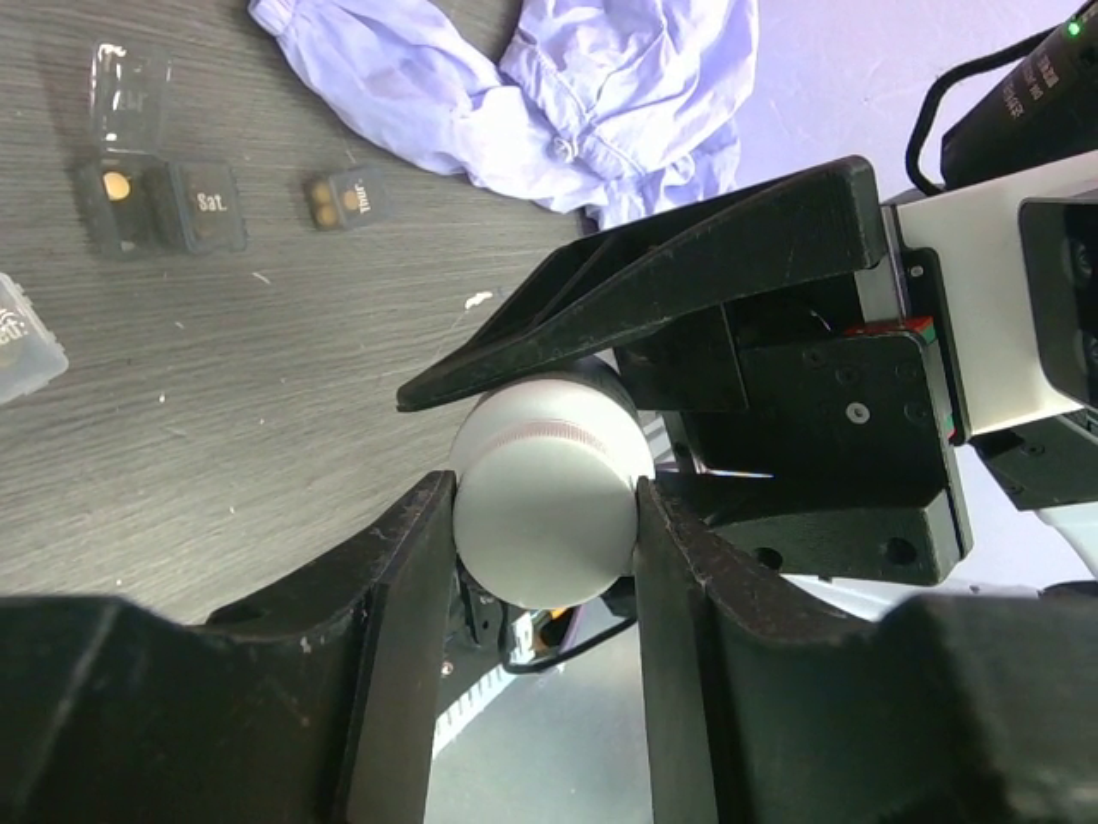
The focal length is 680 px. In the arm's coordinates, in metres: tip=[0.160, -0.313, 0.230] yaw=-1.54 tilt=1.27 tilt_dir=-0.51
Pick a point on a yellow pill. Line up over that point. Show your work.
Yellow pill: pixel (115, 184)
Spot straight below the gripper: (73, 476)
Offset right in the image ≈ 0.005 m
Offset up in the image ≈ 0.117 m
Image right, in the arm's axes = (cos(yaw), sin(yaw)) = (cos(-1.54), sin(-1.54)) = (0.031, -1.000)
Image up, in the arm's axes = (-sin(yaw), cos(yaw)) = (1.000, 0.031)
Move = offset right · image right + offset up · image up = 0.005 · (0.031, -1.000) + 0.117 · (1.000, 0.031) = (0.117, -0.001) m
Goal = tip + move = (0.160, -0.313) + (0.117, -0.001) = (0.277, -0.314) m
Length of the move = √(0.117² + (-0.001)²) = 0.117 m
Lined up before the move (within 0.02 m)? 0.117 ≥ 0.02, so no
